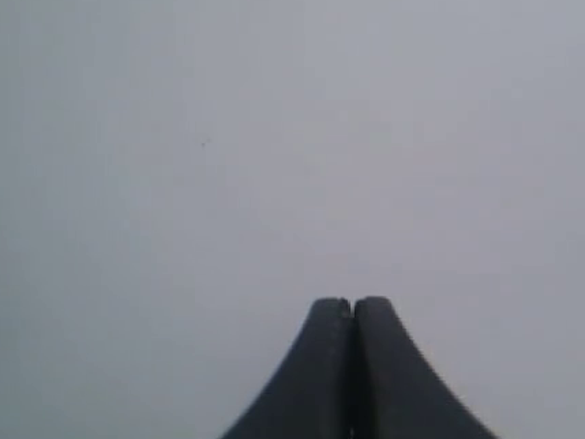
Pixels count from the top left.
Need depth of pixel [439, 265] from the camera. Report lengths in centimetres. Approx. 64.0 centimetres.
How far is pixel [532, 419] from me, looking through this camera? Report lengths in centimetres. Approx. 66.3 centimetres.
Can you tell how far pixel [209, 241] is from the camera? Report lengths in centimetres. Approx. 66.0 centimetres.
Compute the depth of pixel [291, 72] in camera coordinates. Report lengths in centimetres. Approx. 61.5 centimetres.
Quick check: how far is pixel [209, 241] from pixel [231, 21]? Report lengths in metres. Approx. 0.210 metres.
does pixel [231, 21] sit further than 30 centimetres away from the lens Yes.
